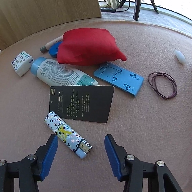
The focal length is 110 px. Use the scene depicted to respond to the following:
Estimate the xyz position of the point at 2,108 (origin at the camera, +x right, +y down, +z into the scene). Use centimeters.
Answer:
(-22.3, 2.2, 18.4)

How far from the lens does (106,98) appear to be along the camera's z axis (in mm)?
134

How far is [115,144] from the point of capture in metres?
0.09

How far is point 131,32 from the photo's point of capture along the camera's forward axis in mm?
223

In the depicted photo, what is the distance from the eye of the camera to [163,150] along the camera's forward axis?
109 millimetres

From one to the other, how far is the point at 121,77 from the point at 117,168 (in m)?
0.13

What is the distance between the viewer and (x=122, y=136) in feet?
0.42

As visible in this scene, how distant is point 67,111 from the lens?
0.15m

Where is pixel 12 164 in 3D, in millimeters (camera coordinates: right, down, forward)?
(-62, 51, 49)

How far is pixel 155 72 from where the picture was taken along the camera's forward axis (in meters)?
0.16

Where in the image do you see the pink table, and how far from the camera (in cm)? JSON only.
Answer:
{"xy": [132, 136], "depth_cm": 12.6}

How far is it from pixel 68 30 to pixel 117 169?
1.125ft

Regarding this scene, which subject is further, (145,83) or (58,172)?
(145,83)

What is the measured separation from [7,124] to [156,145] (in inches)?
10.82

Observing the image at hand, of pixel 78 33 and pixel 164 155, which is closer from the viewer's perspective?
pixel 164 155

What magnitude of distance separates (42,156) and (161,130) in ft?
0.47

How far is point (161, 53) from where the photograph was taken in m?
0.18

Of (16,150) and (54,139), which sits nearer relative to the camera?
(54,139)
